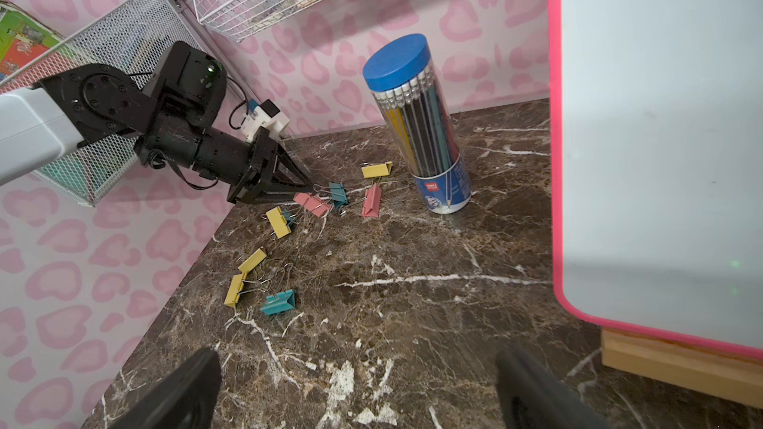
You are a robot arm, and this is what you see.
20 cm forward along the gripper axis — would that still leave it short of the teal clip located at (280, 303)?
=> yep
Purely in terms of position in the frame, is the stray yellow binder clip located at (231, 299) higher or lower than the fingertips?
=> The stray yellow binder clip located at (231, 299) is higher in the frame.
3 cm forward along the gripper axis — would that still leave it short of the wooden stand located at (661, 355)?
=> yep
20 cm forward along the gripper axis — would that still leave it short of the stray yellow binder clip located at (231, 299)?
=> yep
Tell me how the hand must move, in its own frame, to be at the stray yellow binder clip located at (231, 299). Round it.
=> It's 20 cm left, 27 cm down and 30 cm forward.
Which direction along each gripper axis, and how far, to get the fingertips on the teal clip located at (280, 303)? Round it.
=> The hand-frame displacement from the fingertips to the teal clip located at (280, 303) is 11 cm left, 23 cm down and 25 cm forward.
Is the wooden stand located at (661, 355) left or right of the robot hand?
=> The wooden stand located at (661, 355)? right.
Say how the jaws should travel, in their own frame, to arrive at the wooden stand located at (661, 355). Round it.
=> The TCP reaches the wooden stand located at (661, 355) after a tool-frame translation of 19 cm right, 7 cm down and 6 cm forward.
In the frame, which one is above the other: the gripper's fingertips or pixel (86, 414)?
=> In the frame, the gripper's fingertips are above pixel (86, 414).
